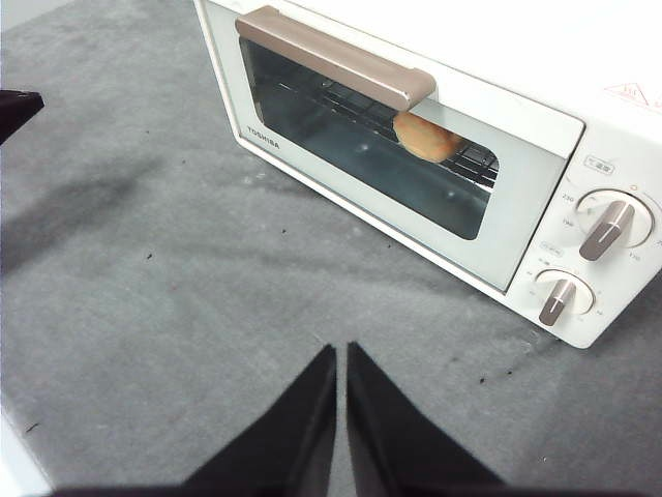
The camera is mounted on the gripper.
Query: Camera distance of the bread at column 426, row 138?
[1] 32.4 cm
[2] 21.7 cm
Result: 1
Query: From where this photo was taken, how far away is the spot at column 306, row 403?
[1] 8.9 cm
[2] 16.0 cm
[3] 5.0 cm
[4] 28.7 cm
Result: 1
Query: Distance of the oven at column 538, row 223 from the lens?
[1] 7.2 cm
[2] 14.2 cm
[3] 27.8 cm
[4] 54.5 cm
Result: 3
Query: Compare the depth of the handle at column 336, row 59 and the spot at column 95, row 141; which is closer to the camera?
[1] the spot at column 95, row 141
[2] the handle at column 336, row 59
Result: 2
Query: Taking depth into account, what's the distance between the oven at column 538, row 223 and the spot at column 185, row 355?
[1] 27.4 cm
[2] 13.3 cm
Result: 1
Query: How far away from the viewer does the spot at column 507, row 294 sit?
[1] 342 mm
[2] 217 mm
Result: 1
